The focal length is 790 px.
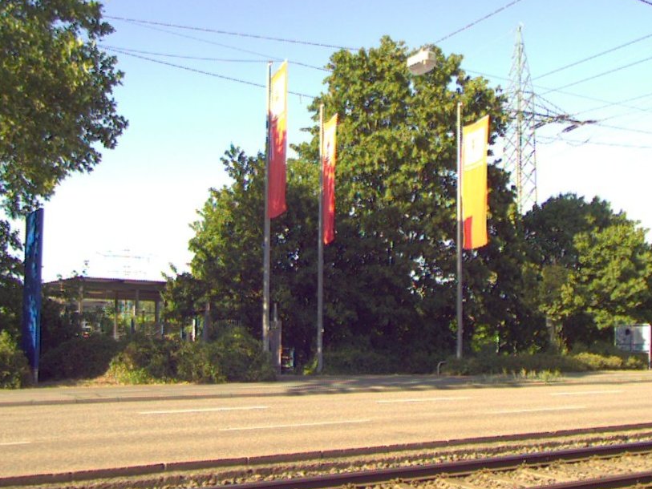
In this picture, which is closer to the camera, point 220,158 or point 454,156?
point 220,158

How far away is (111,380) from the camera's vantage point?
21.7 metres

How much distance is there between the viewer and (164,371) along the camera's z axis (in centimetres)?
2301

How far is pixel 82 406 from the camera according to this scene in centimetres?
1588

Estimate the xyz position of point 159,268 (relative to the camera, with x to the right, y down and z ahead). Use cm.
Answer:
(-740, 100, 3434)

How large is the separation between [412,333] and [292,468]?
26.7 m

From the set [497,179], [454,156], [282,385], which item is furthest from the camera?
[497,179]

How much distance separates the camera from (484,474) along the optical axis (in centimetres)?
925

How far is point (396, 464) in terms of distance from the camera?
30.8ft

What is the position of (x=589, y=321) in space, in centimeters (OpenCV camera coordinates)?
(1273, 367, 3980)

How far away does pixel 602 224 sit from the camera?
42.0 metres

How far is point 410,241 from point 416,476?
2478 centimetres

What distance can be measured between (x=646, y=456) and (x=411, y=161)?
23.7 m

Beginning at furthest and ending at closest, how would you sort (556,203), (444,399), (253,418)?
(556,203) > (444,399) > (253,418)

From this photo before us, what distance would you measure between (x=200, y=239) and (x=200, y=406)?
20707 millimetres

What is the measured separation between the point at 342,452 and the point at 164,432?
11.6 ft

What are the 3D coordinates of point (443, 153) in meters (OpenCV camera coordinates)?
(4.91, -3.67, 34.86)

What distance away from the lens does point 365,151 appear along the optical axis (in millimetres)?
34255

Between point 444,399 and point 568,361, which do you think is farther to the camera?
point 568,361

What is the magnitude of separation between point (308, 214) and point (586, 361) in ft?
42.2

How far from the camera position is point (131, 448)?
9.91 m

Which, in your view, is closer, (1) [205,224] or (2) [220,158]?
(2) [220,158]

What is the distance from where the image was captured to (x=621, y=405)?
1691 cm
